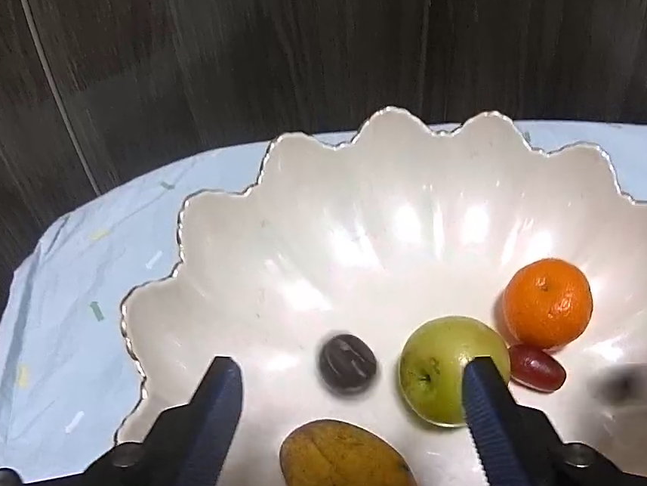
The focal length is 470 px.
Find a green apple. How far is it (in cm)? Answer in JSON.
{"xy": [434, 355], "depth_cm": 17.9}
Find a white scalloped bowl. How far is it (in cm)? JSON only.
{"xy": [392, 229], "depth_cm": 26.3}
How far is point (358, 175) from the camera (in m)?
0.256
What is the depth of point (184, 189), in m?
0.314
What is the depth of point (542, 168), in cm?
25.1
